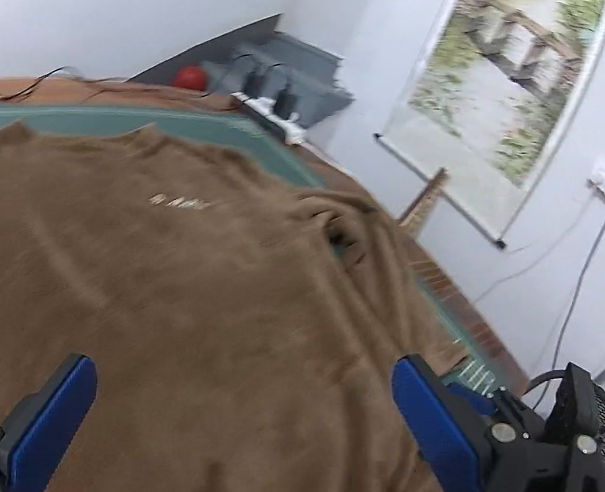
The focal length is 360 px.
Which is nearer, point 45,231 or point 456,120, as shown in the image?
point 45,231

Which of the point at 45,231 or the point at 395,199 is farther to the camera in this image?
the point at 395,199

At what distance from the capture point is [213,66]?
2026 mm

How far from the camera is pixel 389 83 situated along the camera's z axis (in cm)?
156.6

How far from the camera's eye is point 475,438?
0.067 meters

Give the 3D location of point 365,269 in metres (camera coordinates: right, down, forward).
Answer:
(0.084, 0.031, 0.468)

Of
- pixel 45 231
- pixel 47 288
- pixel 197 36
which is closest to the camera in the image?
pixel 47 288

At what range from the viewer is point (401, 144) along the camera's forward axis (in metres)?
1.560

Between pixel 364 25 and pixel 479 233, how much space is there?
1.215 m

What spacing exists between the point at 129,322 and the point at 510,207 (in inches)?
53.93

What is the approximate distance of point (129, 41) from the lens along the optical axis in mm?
1638

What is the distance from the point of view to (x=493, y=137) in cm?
122.8

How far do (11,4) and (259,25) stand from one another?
1.601 m

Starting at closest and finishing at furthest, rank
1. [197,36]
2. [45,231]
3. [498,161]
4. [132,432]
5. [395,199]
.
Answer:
[132,432], [45,231], [498,161], [395,199], [197,36]

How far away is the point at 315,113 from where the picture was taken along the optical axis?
169.3 cm

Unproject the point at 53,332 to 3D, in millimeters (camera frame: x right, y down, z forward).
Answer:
(-183, 65, 211)

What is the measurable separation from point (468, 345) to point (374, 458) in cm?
28.2

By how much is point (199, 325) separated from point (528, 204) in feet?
4.303

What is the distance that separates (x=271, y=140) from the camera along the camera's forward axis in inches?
29.71

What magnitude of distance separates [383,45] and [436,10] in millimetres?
354

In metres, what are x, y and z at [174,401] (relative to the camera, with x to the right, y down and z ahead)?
(-0.087, 0.111, 0.220)

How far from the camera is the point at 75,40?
1420 millimetres

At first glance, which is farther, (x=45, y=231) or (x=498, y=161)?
(x=498, y=161)
